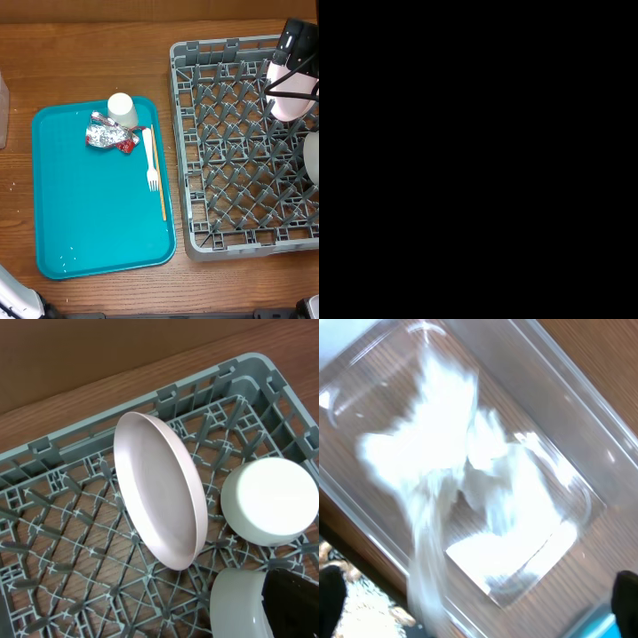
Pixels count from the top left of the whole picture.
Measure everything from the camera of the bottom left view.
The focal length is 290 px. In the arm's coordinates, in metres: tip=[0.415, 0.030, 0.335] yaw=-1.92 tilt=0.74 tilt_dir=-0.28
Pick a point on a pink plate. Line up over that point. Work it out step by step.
Pink plate: pixel (163, 492)
Where the gripper would land: (143, 571)
Gap right in the picture ≈ 0.027 m
Gap up in the picture ≈ 0.099 m
Picture right, in the arm's axes = (cos(yaw), sin(yaw)) = (cos(-1.92), sin(-1.92)) = (-0.342, -0.940)
Picture up, in the arm's axes = (-sin(yaw), cos(yaw)) = (0.940, -0.342)
Move = gap right × picture right + gap up × picture up = 0.027 × (-0.342, -0.940) + 0.099 × (0.940, -0.342) = (0.084, -0.059) m
New position = tip + move = (0.415, 0.030) + (0.084, -0.059) = (0.499, -0.029) m
Distance to move = √(0.084² + (-0.059)²) = 0.103 m
Lined up before moving (within 0.02 m)? 0.103 ≥ 0.02, so no
